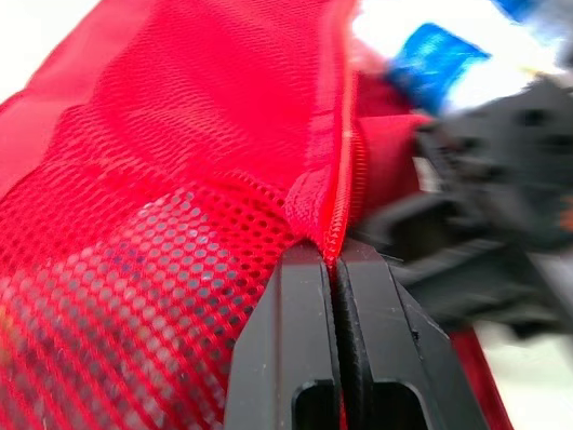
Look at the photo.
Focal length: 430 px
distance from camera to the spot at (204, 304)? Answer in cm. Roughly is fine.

10 centimetres.

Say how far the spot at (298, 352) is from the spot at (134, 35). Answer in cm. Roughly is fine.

17 centimetres.

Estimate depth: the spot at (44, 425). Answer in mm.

87 millimetres.

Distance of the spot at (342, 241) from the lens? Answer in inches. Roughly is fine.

3 inches.

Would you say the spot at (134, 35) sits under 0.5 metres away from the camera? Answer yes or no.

Yes.

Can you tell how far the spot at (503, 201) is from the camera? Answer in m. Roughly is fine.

0.10 metres.

